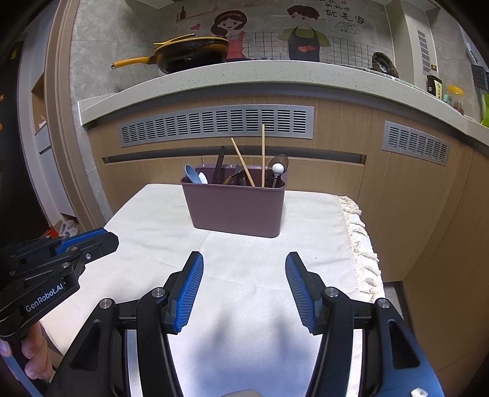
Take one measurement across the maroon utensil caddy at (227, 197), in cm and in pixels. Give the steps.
Actual size ≈ 18.0 cm
Edges: (184, 192), (282, 205)
Size in pixels = √((282 − 184)² + (205 − 192)²) = 99 px
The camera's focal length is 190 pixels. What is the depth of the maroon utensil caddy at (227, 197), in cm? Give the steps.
Distance = focal length × actual size / size in pixels = 190 × 18.0 / 99 = 34.5 cm
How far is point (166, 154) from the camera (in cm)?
52.5
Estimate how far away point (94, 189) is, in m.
0.601
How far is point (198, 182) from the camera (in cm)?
35.4
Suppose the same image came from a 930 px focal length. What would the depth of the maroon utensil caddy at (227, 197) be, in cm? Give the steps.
Distance = focal length × actual size / size in pixels = 930 × 18.0 / 99 = 169.1 cm
